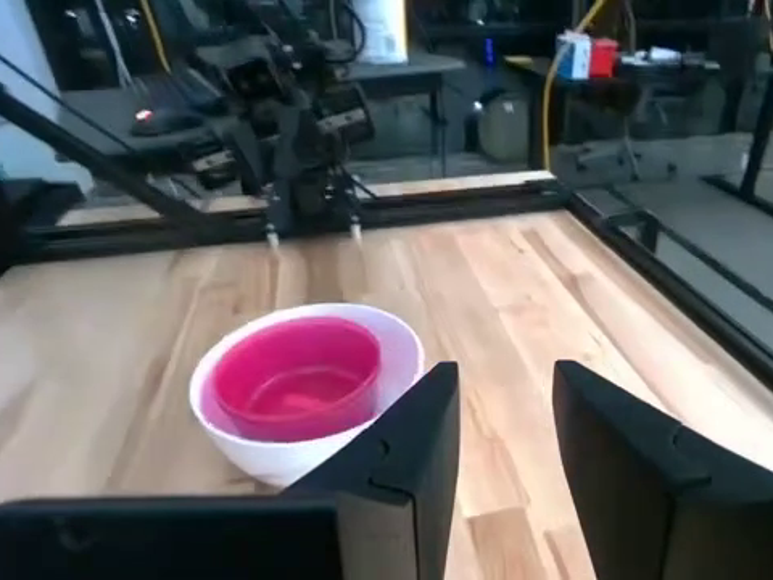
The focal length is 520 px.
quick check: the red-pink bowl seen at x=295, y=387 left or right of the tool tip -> Left
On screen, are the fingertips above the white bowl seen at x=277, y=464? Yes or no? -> Yes
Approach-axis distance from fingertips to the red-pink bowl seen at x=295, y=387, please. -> 28.0 cm
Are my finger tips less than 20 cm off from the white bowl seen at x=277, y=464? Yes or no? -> No
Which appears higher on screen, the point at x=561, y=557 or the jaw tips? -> The jaw tips
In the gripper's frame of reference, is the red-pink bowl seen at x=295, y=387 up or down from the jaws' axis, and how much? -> 16.9 cm down
